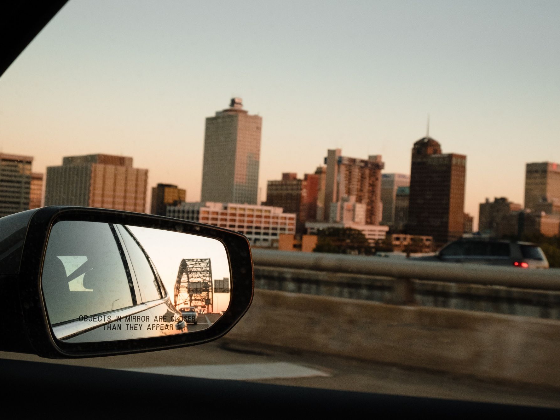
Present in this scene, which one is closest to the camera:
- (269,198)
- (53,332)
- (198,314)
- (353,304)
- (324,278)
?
(53,332)

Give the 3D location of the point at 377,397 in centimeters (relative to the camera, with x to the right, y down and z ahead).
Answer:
(50, 96, 325)

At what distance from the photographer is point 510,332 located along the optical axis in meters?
4.85

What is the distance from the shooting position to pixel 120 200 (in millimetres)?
2805

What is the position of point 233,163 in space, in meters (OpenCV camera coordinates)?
(-0.71, -0.73, 9.86)

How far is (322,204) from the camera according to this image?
2233 cm

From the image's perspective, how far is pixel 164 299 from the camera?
1.78 m

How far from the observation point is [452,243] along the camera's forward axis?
22.7 m

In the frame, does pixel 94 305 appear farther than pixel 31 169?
No

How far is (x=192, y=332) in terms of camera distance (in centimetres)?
185

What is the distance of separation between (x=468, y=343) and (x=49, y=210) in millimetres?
4123

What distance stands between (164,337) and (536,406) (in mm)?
2836

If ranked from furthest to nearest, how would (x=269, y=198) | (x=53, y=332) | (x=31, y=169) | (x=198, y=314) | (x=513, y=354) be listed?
(x=269, y=198) > (x=513, y=354) > (x=31, y=169) > (x=198, y=314) > (x=53, y=332)

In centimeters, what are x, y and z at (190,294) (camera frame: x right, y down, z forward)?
(-25, 23, 178)

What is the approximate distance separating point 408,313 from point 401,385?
101 centimetres

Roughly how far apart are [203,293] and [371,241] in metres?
34.4

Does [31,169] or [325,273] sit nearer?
[31,169]

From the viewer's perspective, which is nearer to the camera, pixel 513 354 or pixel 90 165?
pixel 90 165

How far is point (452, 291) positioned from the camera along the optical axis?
6.42m

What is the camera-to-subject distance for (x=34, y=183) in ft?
9.03

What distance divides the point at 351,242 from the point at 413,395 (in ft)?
85.3

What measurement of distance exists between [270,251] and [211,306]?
4.29 meters

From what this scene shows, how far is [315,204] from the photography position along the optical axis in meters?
19.1
